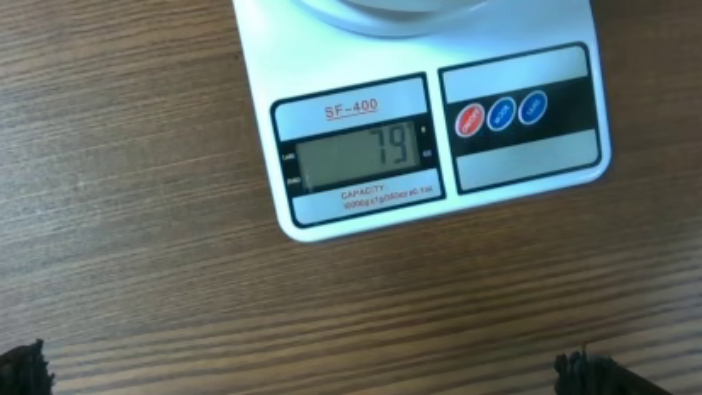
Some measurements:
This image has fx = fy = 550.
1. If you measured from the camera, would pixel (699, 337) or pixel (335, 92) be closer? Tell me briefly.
Closer: pixel (335, 92)
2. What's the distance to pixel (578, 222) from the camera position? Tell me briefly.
Somewhere near 10.6 in.
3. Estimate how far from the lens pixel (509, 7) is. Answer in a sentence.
Its depth is about 9.4 in.
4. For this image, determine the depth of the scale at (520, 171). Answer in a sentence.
It's roughly 9.7 in from the lens.
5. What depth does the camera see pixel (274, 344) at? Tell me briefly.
Looks like 9.9 in.
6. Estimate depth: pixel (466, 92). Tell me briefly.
Depth: 9.4 in.
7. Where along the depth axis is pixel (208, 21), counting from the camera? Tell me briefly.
9.7 in.
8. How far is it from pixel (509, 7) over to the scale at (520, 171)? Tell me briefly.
About 2.8 in, straight-line.
